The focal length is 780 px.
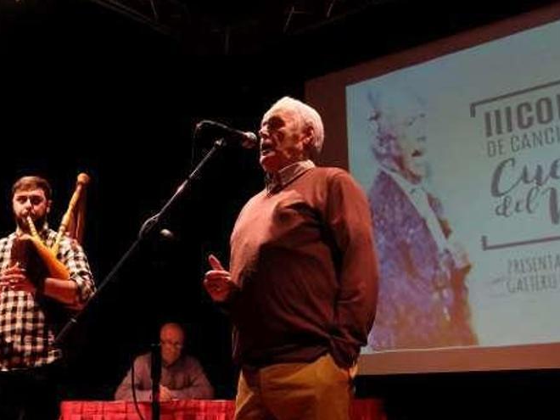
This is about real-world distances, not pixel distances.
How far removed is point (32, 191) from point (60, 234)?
0.20m

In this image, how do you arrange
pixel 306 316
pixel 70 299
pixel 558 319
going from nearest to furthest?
pixel 306 316 < pixel 70 299 < pixel 558 319

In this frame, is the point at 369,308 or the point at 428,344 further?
the point at 428,344

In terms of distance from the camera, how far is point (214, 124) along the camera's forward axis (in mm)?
2478

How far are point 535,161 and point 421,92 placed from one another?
31.1 inches

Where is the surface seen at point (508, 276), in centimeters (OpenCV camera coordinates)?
(107, 31, 371)

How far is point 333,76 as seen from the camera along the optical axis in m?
4.60

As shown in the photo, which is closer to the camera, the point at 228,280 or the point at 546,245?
the point at 228,280

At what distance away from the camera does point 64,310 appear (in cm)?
275

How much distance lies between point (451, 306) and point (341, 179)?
80.3 inches

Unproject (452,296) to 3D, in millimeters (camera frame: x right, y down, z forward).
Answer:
(851, 427, 3899)

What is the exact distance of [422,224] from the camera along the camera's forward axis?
410 centimetres

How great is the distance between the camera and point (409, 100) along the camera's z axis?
425cm

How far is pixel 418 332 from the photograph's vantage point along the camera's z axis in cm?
401

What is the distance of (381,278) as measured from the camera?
420 cm

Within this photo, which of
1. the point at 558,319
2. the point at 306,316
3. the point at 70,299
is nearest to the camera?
the point at 306,316

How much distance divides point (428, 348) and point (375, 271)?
83.5 inches

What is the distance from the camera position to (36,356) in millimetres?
2697

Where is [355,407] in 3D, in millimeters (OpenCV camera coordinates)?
(370, 965, 3835)

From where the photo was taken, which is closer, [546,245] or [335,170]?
[335,170]

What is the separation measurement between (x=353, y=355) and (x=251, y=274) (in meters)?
0.33

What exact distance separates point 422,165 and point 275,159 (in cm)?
210

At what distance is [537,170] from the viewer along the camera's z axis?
369 cm
